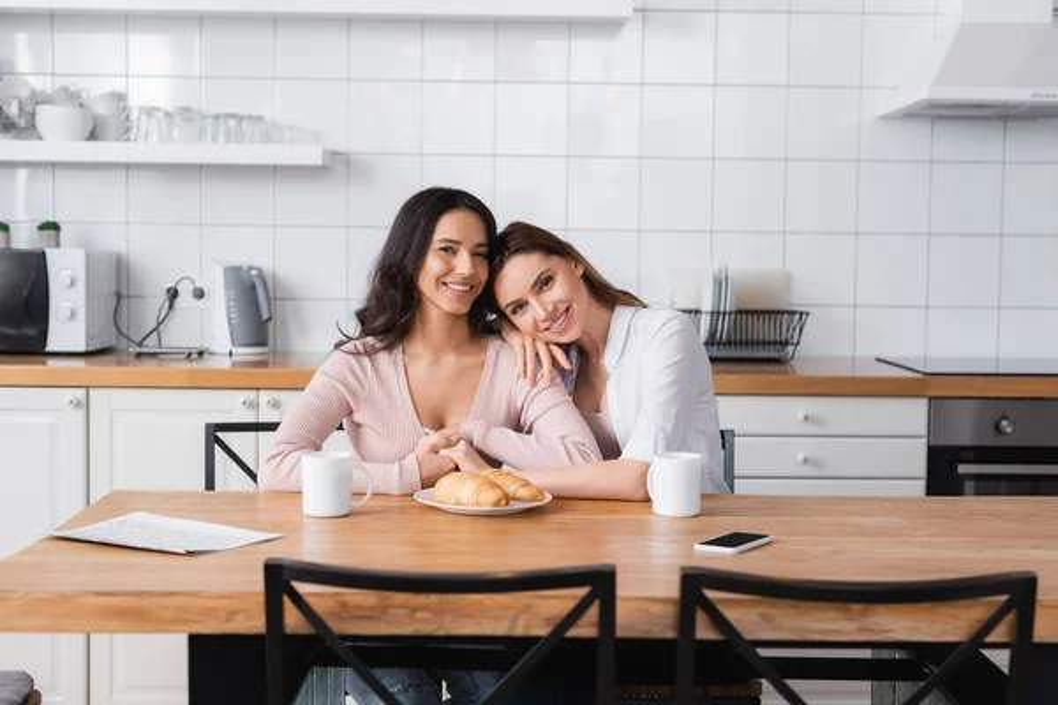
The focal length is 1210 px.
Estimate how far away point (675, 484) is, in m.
1.839
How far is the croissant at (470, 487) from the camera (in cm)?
183.0
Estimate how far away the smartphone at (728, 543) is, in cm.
165.1
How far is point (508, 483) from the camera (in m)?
1.858
